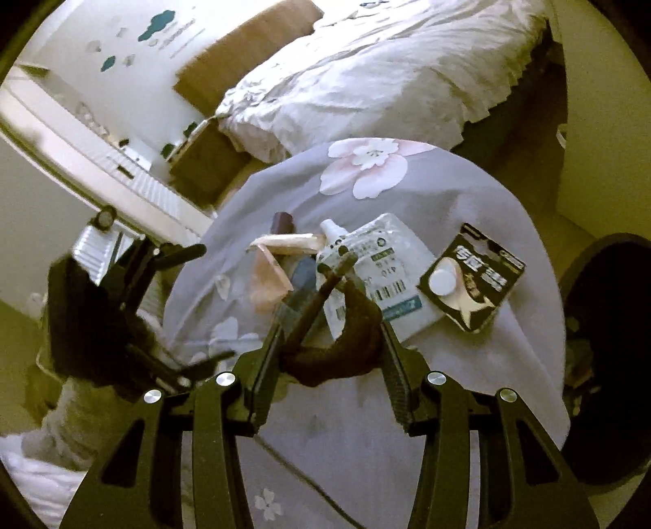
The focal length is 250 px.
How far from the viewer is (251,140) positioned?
1.29 metres

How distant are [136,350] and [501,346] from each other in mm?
280

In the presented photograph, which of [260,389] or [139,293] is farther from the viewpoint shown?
[139,293]

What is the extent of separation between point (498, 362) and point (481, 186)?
146 millimetres

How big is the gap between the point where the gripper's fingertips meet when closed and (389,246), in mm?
94

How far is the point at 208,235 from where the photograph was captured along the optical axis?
437 millimetres

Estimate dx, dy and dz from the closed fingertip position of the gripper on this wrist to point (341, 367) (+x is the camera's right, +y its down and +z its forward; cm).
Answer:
(0.5, 0.6, -2.3)

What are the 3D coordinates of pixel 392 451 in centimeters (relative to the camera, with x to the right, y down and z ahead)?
(4.8, 13.4, 14.8)

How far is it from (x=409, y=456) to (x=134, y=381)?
0.739ft

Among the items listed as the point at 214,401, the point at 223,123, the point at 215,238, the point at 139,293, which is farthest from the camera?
the point at 223,123

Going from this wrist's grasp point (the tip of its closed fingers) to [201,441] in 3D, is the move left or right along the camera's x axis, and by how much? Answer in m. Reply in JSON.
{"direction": "left", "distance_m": 0.033}

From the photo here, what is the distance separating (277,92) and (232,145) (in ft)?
2.62

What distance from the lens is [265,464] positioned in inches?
7.75

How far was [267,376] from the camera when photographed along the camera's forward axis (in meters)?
0.09

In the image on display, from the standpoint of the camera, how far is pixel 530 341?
0.397 feet

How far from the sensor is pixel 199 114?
1731mm

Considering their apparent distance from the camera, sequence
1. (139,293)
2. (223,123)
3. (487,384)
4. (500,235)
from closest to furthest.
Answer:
1. (487,384)
2. (500,235)
3. (139,293)
4. (223,123)

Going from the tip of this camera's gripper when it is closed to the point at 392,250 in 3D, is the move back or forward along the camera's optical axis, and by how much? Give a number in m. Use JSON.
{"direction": "forward", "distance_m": 0.059}

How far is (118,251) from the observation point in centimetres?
50.2

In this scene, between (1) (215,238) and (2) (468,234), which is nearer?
(2) (468,234)

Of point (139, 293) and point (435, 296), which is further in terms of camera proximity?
point (139, 293)

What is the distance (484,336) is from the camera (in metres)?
0.14

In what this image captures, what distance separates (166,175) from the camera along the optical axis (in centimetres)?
175.3

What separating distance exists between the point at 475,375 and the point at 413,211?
5.73 inches

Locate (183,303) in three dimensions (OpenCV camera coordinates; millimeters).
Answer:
(-258, 57, 396)

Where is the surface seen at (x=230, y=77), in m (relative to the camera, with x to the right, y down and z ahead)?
(-0.855, -1.712, 1.610)

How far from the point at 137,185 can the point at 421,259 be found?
139.5cm
